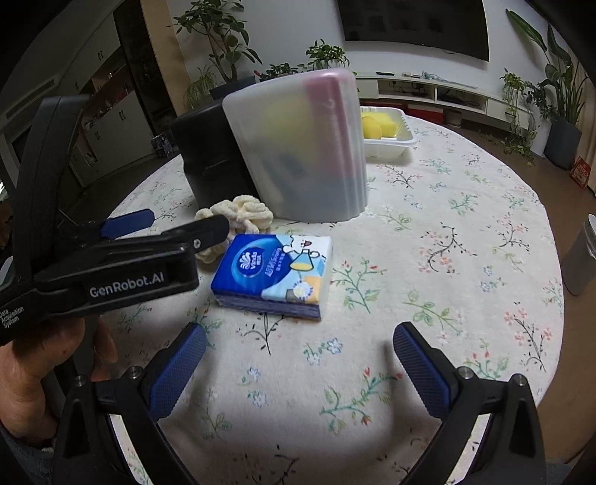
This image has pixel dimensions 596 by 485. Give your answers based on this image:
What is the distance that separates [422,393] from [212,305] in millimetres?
147

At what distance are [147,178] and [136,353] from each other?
15.89 inches

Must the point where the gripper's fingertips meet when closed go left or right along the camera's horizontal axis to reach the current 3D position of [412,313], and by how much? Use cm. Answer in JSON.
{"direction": "right", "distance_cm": 7.1}

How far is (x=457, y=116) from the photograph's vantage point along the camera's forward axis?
4.315 feet

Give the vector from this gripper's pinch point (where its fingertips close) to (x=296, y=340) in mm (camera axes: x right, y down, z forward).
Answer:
(-2, 13, 5)

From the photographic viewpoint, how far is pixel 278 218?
0.693ft

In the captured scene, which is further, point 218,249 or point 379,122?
point 379,122

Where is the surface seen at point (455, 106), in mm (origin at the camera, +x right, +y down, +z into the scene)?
(1283, -1244, 1218)

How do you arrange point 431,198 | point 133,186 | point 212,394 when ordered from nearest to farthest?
point 212,394
point 431,198
point 133,186

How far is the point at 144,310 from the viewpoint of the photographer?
0.556 ft

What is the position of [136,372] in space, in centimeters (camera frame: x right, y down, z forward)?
(-6.1, 4.3, 6.2)

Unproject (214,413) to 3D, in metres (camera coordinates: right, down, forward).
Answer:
(-0.051, 0.093, 0.108)

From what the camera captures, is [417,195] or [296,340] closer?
[296,340]

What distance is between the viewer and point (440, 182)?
20.9 cm

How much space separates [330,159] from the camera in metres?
0.15

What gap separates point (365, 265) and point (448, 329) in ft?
0.25

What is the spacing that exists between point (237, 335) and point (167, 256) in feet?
0.27

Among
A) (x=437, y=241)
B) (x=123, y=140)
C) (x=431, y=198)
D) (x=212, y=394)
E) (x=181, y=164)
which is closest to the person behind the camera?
(x=212, y=394)

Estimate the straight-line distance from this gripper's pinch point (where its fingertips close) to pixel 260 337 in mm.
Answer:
31

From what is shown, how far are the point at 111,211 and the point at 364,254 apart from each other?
232.5cm

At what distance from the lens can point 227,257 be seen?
0.15 metres

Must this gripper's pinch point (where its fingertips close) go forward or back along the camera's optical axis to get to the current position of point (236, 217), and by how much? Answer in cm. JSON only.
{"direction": "forward", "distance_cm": 3.4}

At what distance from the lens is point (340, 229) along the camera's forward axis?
189 millimetres

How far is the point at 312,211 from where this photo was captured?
0.19m

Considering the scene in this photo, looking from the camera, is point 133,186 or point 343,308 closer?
point 343,308

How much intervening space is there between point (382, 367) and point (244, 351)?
84 millimetres

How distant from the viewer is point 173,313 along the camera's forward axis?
16.2 centimetres
